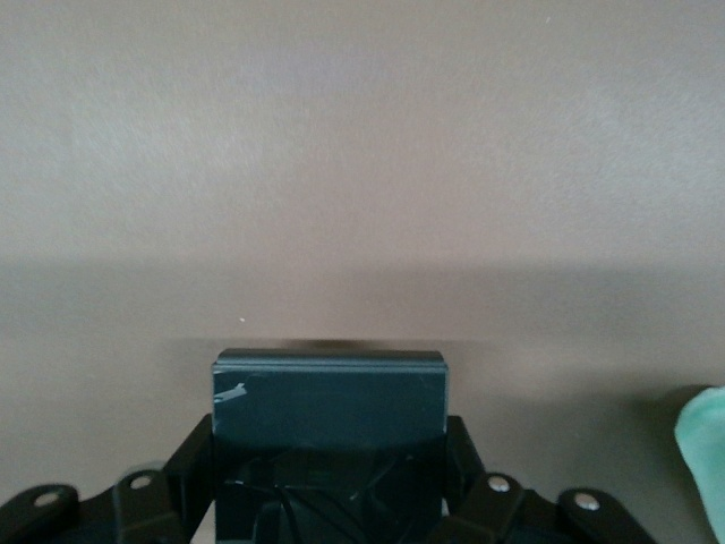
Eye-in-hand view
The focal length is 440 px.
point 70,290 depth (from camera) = 18 centimetres
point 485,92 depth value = 17 centimetres
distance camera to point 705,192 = 17 centimetres
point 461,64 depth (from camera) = 17 centimetres
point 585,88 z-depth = 17 centimetres
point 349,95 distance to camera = 17 centimetres
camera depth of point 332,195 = 17 centimetres
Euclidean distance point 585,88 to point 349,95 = 9 centimetres
